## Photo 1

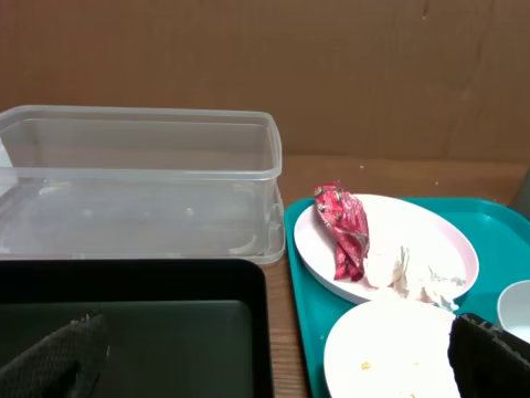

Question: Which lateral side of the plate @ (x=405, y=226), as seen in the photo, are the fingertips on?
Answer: Left

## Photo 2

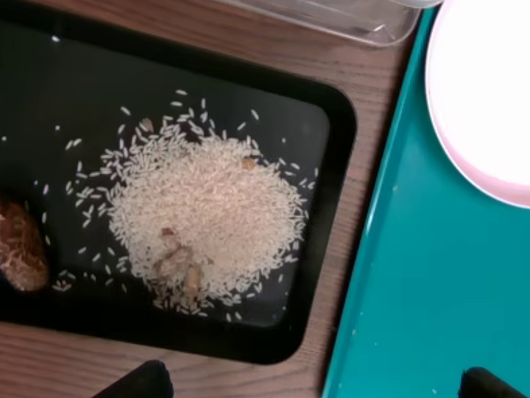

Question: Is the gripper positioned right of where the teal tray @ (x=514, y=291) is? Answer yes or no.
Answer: No

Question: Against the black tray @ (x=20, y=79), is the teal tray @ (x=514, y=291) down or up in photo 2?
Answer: Down

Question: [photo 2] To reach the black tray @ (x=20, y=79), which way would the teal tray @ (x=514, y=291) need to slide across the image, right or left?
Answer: Left

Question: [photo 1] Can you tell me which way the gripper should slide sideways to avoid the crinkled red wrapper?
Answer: Left

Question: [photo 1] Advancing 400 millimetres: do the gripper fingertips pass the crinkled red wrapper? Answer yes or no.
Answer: Yes

